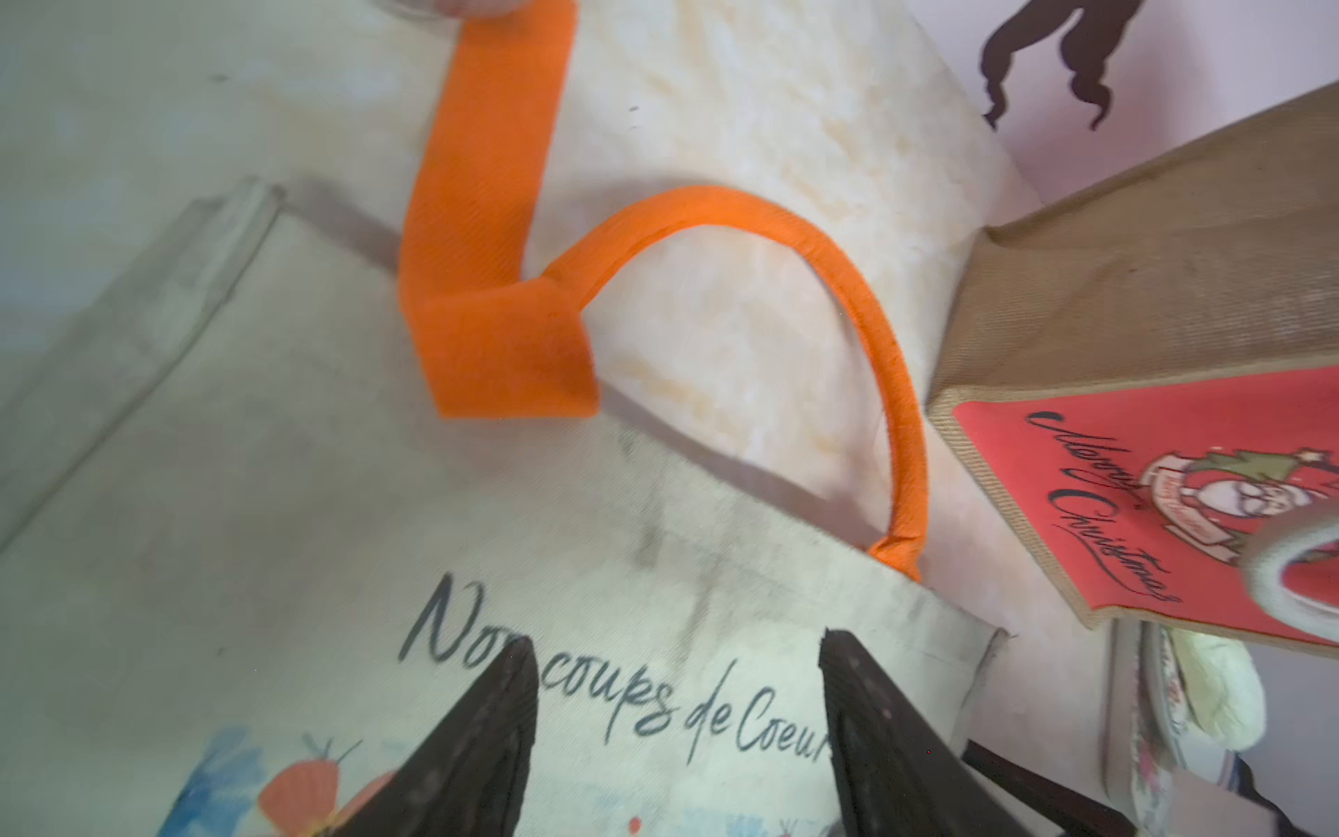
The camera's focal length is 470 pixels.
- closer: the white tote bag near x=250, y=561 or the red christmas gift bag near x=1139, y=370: the white tote bag
